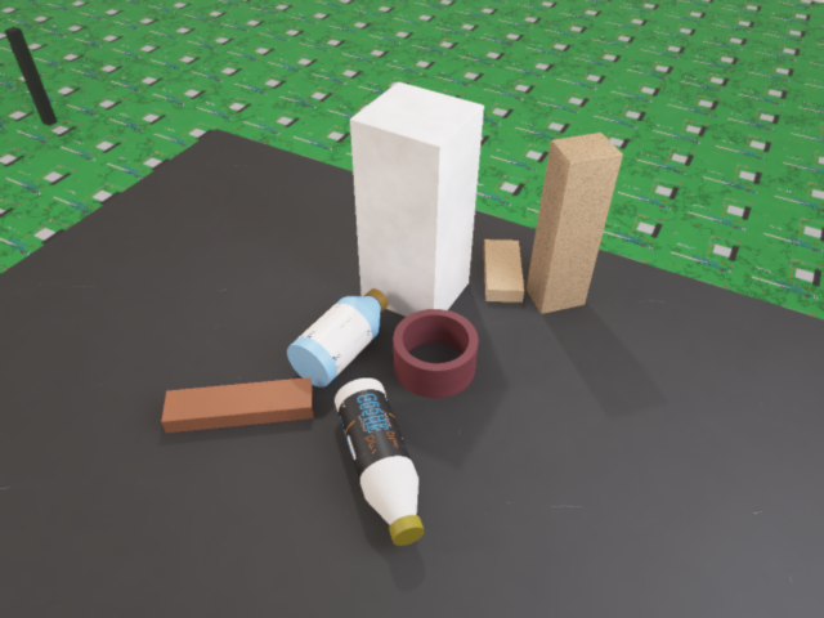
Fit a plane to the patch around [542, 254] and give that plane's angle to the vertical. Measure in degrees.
Approximately 0°.
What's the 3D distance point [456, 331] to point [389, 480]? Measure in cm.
Approximately 22.7 cm.
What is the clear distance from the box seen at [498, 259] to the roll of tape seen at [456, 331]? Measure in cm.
Approximately 8.3 cm.
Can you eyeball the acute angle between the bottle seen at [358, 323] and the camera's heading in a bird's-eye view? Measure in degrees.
Approximately 34°.
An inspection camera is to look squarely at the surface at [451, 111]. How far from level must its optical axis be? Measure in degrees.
Approximately 90°.
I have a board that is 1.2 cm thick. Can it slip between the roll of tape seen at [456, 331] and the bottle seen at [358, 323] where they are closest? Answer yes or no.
Yes.
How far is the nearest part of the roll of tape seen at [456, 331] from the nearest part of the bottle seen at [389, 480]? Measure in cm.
Approximately 3.4 cm.
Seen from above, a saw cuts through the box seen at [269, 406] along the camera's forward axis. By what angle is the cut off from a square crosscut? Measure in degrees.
Approximately 7°.
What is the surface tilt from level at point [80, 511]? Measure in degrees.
Approximately 0°.
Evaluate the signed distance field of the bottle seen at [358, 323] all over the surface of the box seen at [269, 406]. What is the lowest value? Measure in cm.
Approximately 0.5 cm.
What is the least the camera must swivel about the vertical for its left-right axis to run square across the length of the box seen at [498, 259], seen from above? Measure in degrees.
Approximately 2°.
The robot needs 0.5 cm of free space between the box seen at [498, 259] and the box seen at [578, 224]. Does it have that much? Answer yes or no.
Yes.
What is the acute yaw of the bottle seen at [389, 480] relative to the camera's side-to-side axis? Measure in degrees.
Approximately 72°.
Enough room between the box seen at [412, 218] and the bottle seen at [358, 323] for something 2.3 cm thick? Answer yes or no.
No.
